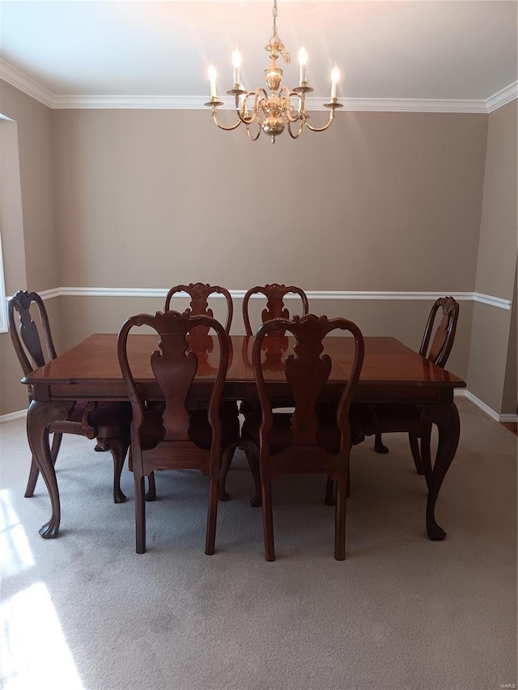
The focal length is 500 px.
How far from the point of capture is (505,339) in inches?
143

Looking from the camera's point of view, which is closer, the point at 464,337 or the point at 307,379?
the point at 307,379

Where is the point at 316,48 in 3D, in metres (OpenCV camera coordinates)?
(0.33, -1.69, 2.86)

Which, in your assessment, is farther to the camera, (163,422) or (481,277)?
(481,277)

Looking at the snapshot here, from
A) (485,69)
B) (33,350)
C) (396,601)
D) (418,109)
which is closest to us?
(396,601)

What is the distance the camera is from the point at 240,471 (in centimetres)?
286

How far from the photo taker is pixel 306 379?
194 cm

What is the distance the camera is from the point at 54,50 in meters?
2.95

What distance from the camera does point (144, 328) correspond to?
14.5 ft

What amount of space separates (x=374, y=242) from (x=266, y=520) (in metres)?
2.74

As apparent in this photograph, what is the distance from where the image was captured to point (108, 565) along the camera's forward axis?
6.66 feet

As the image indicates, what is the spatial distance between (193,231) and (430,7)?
2300mm

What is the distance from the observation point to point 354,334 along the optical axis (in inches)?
72.5

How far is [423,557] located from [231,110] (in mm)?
3438

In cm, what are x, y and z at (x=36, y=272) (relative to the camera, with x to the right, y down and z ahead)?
(-168, -55, 379)

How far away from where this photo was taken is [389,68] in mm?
3188

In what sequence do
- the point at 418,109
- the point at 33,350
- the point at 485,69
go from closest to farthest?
1. the point at 33,350
2. the point at 485,69
3. the point at 418,109

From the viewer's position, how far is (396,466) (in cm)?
296

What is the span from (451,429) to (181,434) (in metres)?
1.15

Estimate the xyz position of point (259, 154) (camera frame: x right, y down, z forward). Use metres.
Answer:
(0.00, -1.52, 3.99)

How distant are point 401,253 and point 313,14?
6.90ft

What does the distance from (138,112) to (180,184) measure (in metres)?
0.62
